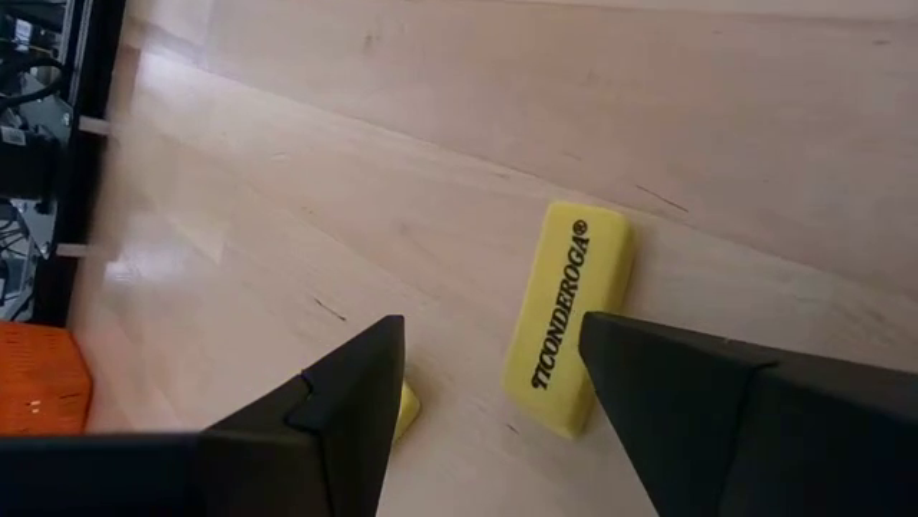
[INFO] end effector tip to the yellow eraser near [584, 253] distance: 0.027 metres
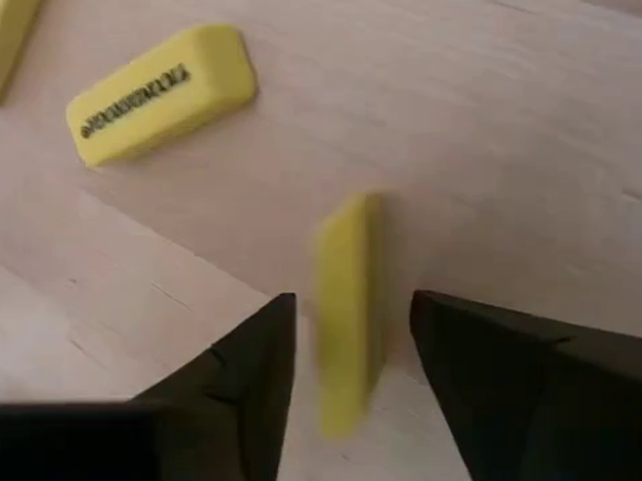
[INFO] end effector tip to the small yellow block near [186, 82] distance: 0.074 metres
